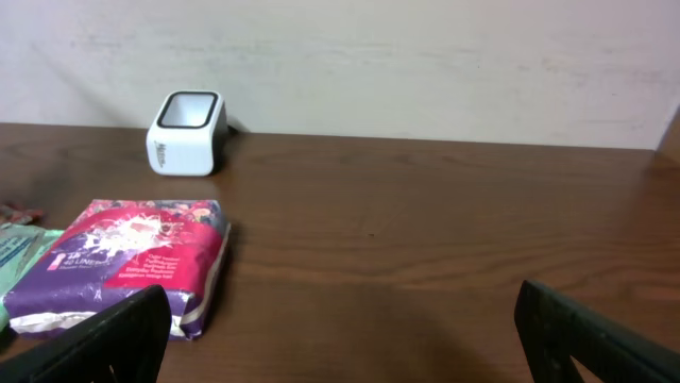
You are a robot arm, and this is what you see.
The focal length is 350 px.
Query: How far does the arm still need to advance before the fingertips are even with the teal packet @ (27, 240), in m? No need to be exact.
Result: 0.18 m
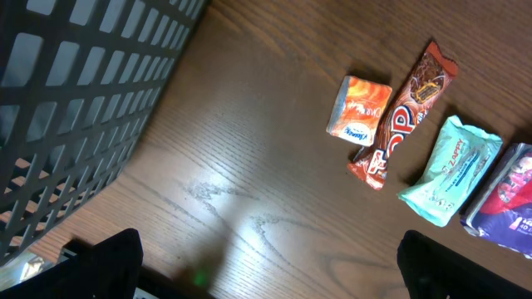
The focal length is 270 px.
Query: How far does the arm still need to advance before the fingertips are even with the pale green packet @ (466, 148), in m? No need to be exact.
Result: 0.21 m
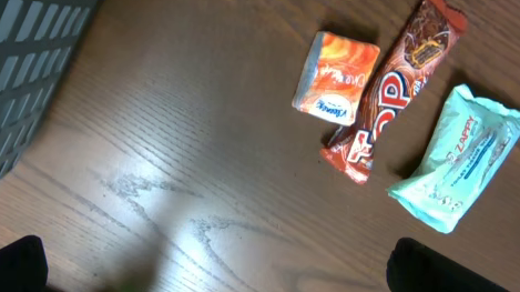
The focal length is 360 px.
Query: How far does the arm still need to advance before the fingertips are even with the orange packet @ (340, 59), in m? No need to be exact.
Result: 0.23 m
